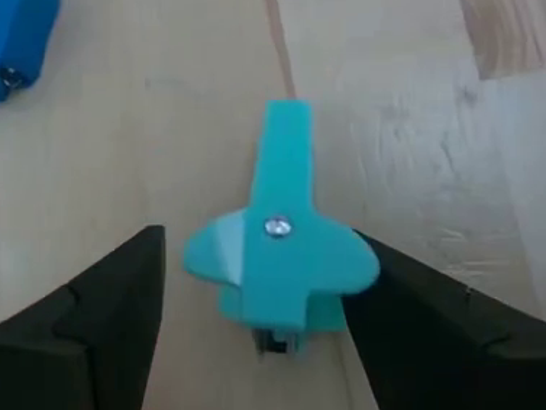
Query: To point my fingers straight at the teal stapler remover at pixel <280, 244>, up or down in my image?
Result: Up
